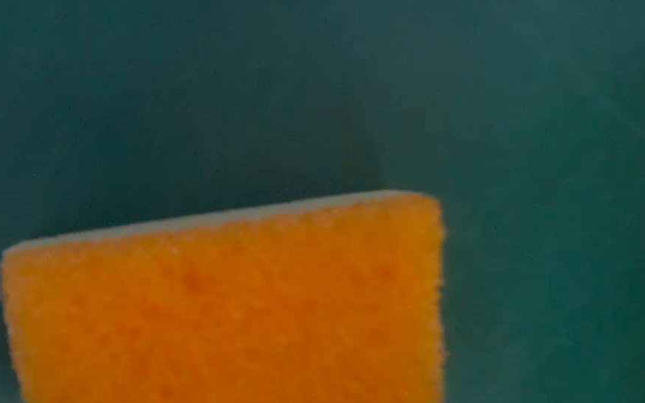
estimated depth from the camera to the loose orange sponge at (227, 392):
76 mm.
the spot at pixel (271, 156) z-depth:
97 mm.
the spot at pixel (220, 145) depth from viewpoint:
93 mm.
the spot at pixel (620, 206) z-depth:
133 mm.
